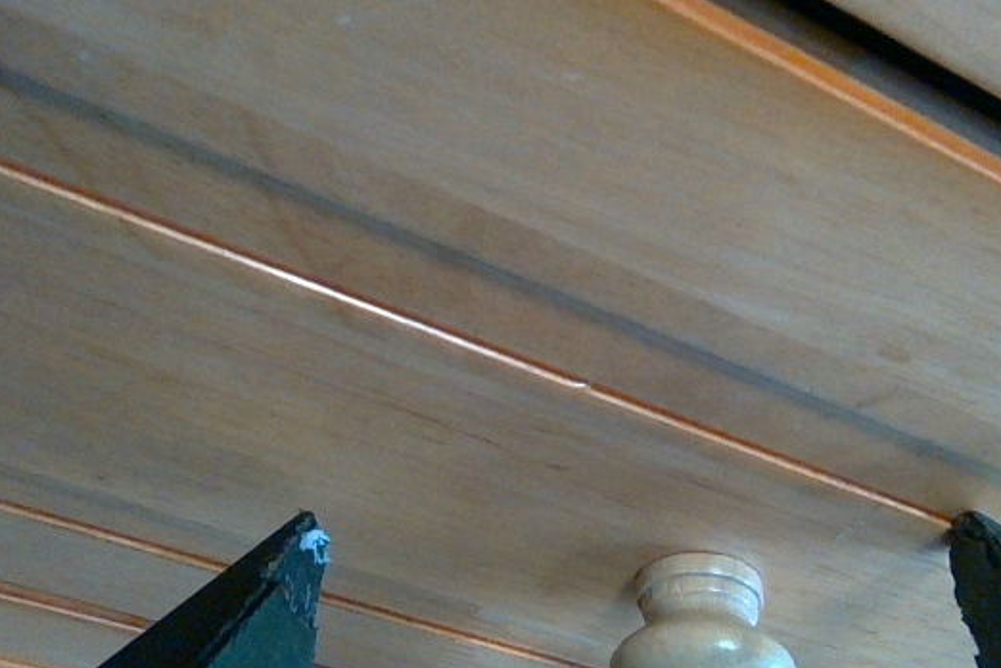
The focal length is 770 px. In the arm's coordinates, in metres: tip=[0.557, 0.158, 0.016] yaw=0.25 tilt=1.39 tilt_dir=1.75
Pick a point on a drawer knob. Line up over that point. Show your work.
Drawer knob: pixel (704, 667)
Spot straight below the gripper: (621, 533)
Gap right in the image ~ 0.013 m
Gap up in the image ~ -0.013 m
Image right, in the arm's axes = (cos(yaw), sin(yaw)) = (cos(0.25), sin(0.25)) = (0.969, 0.247)
Image up, in the arm's axes = (-sin(yaw), cos(yaw)) = (-0.247, 0.969)
Move = gap right * image right + gap up * image up = 0.013 * (0.969, 0.247) + (-0.013) * (-0.247, 0.969) = (0.016, -0.009) m
Goal = tip + move = (0.557, 0.158) + (0.016, -0.009) = (0.573, 0.149) m
Length of the move = sqrt(0.016**2 + (-0.009)**2) = 0.018 m
Lined up already (within 0.02 m)? 0.018 < 0.02, so yes
